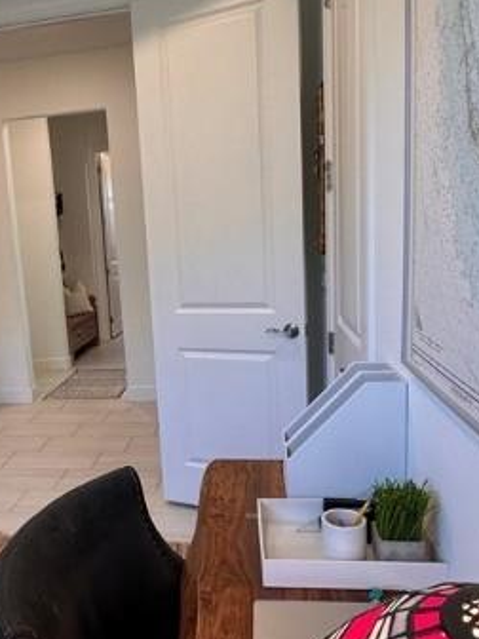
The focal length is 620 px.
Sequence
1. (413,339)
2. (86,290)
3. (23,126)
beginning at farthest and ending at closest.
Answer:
(86,290), (23,126), (413,339)

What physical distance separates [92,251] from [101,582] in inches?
252

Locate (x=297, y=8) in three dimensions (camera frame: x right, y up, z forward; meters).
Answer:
(0.19, 1.15, 2.43)

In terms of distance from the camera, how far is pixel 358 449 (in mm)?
1279

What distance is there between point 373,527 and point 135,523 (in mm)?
407

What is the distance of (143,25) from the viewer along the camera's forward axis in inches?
103

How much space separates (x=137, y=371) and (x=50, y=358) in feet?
3.99

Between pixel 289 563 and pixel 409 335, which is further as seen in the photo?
pixel 409 335

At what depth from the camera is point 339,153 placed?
2.14 meters

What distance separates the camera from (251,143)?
8.38ft

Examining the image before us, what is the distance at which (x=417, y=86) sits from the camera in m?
1.11

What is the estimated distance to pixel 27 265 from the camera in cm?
549

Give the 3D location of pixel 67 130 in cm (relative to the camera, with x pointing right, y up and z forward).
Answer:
(-194, 210, 674)

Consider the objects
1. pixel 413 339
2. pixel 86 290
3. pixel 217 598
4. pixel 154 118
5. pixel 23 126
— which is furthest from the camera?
pixel 86 290

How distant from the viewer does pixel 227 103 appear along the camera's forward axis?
8.39 ft

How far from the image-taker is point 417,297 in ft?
3.76

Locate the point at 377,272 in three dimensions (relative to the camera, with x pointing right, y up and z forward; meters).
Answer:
(0.30, 0.10, 1.53)

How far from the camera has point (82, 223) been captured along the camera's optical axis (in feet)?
22.6

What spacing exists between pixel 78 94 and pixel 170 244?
2.66 metres

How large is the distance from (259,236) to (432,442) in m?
1.60

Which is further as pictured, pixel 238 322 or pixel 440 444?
pixel 238 322

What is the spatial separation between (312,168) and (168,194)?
0.62m
